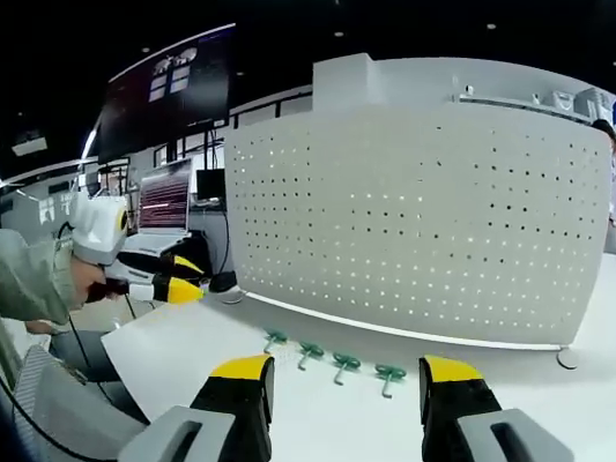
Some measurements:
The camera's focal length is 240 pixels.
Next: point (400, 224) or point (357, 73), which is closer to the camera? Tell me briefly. Point (400, 224) sits closer.
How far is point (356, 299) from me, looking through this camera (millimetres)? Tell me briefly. The camera is 399 mm from point (356, 299).
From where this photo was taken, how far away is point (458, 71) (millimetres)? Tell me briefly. That's 1958 mm.
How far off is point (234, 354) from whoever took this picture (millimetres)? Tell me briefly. Maybe 349 mm.
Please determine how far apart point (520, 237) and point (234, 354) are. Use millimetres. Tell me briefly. Just about 467 mm.
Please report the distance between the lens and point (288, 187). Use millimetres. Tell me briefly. Point (288, 187) sits about 423 mm away.
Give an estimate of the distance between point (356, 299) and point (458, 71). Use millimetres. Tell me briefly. Close to 2968 mm.
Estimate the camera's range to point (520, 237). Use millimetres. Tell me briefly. That's 240 mm.
